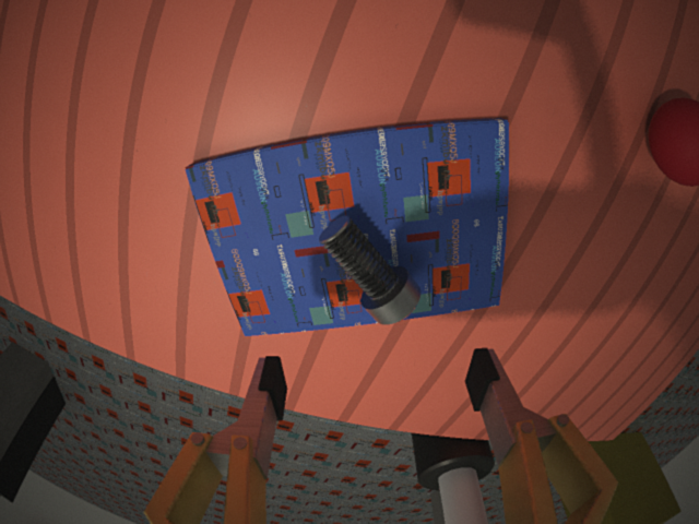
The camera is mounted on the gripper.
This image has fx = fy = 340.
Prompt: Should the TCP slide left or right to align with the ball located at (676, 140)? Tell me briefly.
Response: Should be right.

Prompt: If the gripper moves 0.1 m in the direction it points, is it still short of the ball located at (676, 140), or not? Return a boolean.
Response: false

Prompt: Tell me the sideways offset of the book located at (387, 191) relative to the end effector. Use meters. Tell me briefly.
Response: Looks like 0.008 m right.

